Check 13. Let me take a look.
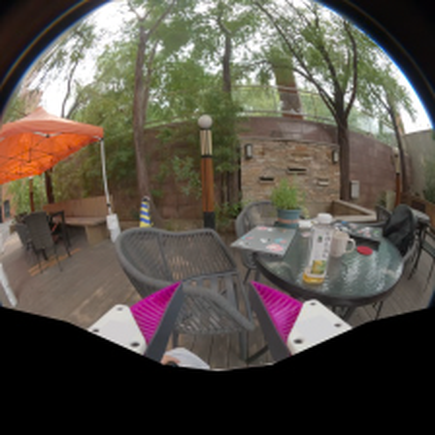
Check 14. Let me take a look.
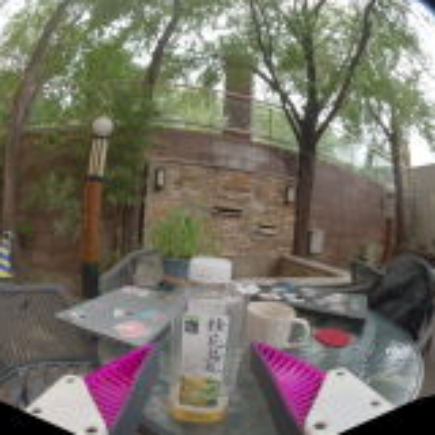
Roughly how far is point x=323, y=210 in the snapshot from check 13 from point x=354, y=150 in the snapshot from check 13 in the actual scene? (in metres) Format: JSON {"value_m": 1.79}
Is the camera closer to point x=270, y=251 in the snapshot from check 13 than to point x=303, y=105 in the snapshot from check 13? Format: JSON {"value": true}
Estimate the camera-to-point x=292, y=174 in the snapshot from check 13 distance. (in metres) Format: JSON {"value_m": 3.36}
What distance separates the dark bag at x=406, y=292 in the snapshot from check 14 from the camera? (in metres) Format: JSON {"value_m": 0.61}
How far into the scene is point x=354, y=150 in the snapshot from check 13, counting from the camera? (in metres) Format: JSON {"value_m": 2.83}
